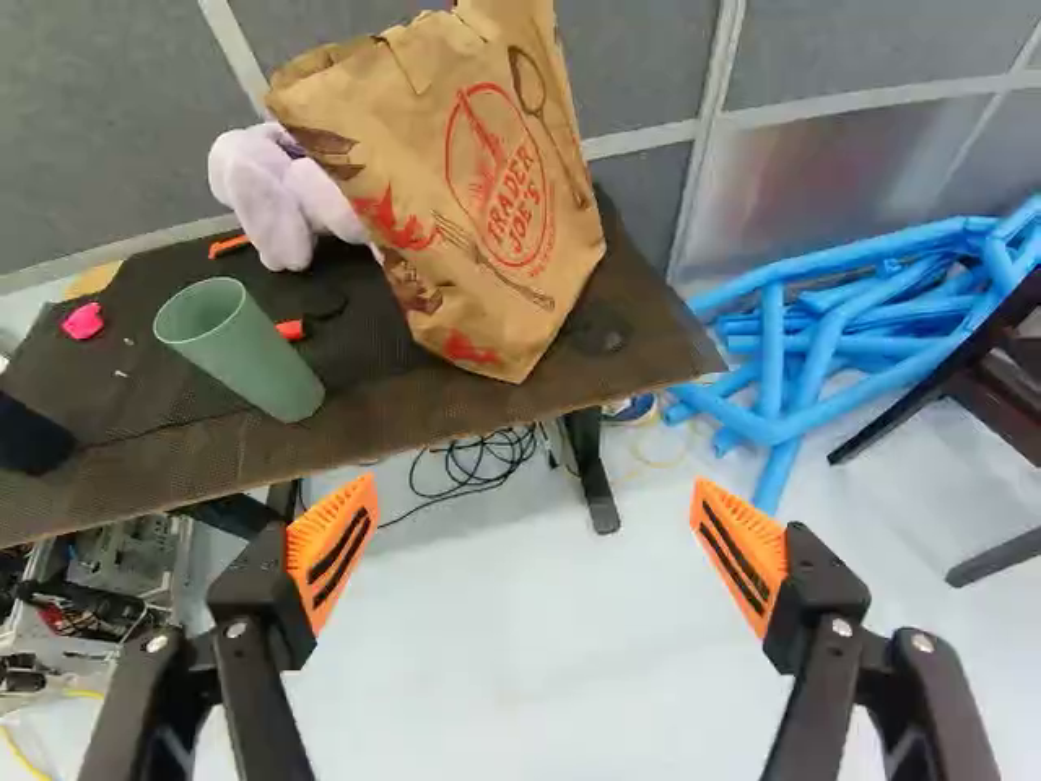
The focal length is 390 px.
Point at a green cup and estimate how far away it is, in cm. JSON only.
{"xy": [283, 389], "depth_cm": 45.2}
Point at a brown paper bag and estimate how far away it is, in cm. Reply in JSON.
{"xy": [439, 121], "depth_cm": 35.4}
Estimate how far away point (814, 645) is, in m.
0.101
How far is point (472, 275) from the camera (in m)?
0.377
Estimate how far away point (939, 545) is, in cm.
91.2
